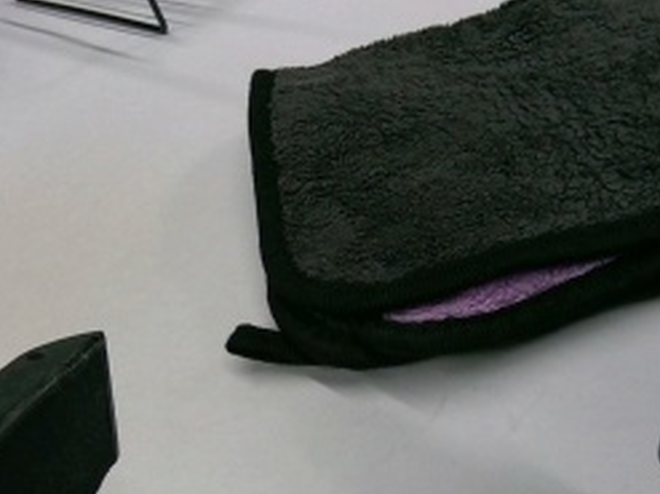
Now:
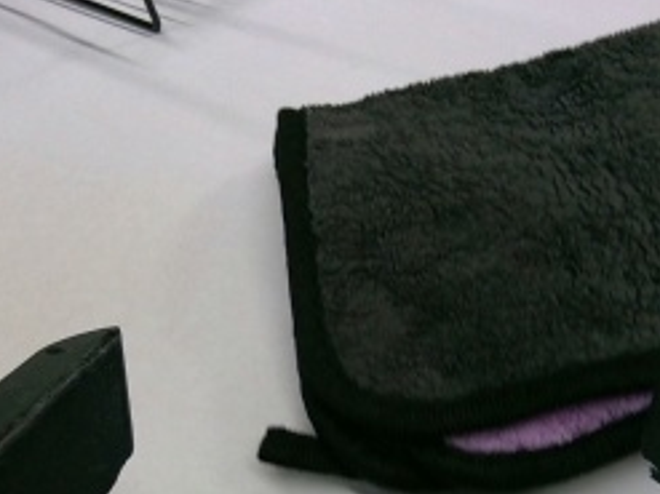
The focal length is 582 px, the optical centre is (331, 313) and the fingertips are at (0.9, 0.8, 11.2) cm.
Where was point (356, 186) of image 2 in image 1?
[313, 119]
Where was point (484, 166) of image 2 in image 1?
[431, 96]
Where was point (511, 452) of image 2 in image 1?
[441, 320]
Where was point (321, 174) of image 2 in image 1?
[283, 112]
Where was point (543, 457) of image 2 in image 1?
[471, 323]
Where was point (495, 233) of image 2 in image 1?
[439, 150]
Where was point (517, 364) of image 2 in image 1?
[448, 249]
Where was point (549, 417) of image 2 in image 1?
[477, 292]
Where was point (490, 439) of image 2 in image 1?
[422, 312]
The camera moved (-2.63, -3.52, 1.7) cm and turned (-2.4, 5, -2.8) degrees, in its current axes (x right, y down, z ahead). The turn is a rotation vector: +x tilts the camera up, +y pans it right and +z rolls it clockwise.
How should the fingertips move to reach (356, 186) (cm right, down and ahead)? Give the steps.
Match in image 1: (313, 119)
Lens distortion: small
With the camera's turn undone = (313, 119) rotated by (2.4, -5, 2.8) degrees = (272, 88)
Parallax in y = 88 - 186 = -98 px
Pixels from centre = 88 - 313 = -225 px
Depth = (focal length * move down - pixels from centre * move ahead) / parallax = (582 * (-3.52) - (-225) * 1.7) / (-98) = (-2048.64 - (-382.5)) / (-98) = -1666.14 / (-98) = 17.0 cm
Right of the camera = (x - centre x) * depth / focal length = (356 - 331) * 17.0 / 582 = 0.7 cm
Down from the camera = (y - centre y) * depth / focal length = (186 - 313) * 17.0 / 582 = -3.7 cm
Offset = (right, down, depth) - fingertips = (0.7, -3.7, 17.0) - (0.9, 0.8, 11.2) = (-0.2, -4.5, 5.8) cm
If I closed now, would that point be between the fingertips? no
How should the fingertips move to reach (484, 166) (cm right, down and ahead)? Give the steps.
Match in image 1: (431, 96)
Lens distortion: small
With the camera's turn undone = (431, 96) rotated by (2.4, -5, 2.8) degrees = (392, 75)
Parallax in x = 392 - 484 = -92 px
Pixels from centre = 392 - 331 = 61 px
Depth = (focal length * move right - pixels from centre * move ahead) / parallax = (582 * (-2.63) - 61 * 1.7) / (-92) = (-1530.66 - 103.7) / (-92) = -1634.36 / (-92) = 17.8 cm
Right of the camera = (x - centre x) * depth / focal length = (484 - 331) * 17.8 / 582 = 4.7 cm
Down from the camera = (y - centre y) * depth / focal length = (166 - 313) * 17.8 / 582 = -4.5 cm
Offset = (right, down, depth) - fingertips = (4.7, -4.5, 17.8) - (0.9, 0.8, 11.2) = (3.8, -5.3, 6.6) cm
If I closed now, would that point be between the fingertips? no
